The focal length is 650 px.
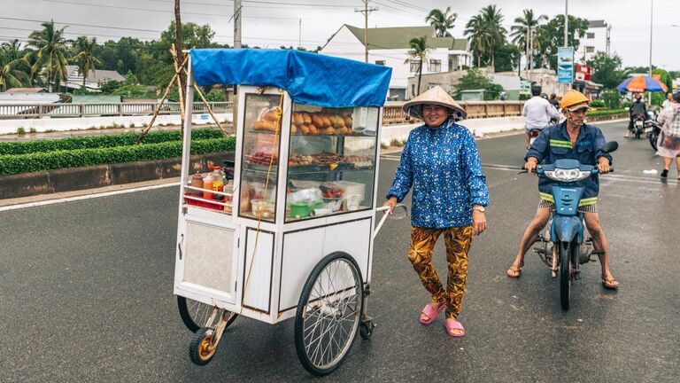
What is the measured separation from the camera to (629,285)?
600 cm

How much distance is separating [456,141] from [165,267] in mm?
3232

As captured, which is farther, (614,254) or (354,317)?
(614,254)

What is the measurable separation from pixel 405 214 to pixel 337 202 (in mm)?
700

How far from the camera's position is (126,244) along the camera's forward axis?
702cm

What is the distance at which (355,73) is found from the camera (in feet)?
13.4

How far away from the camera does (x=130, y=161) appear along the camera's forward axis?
11.5 metres

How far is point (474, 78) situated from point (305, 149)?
228 feet

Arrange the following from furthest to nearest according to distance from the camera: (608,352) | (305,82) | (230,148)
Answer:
(230,148) > (608,352) > (305,82)

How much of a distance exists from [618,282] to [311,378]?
140 inches

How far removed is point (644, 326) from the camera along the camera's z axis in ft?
16.1

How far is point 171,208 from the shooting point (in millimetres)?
9062

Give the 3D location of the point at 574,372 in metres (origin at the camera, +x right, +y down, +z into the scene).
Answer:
(1.46, 1.13, 4.05)

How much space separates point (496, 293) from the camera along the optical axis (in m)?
5.67

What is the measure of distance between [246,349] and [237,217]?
3.16 feet

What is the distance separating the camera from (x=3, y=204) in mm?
9000

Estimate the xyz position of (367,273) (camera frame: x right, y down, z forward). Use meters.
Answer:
(0.19, 0.57, 4.51)

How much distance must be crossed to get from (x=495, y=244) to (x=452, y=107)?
141 inches

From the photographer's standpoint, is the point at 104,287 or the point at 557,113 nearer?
the point at 104,287

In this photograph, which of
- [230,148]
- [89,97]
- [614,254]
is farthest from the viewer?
[89,97]

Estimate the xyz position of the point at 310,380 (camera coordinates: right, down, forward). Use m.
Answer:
(-0.18, 1.12, 3.84)

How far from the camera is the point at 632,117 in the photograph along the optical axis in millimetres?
25891

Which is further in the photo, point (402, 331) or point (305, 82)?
point (402, 331)
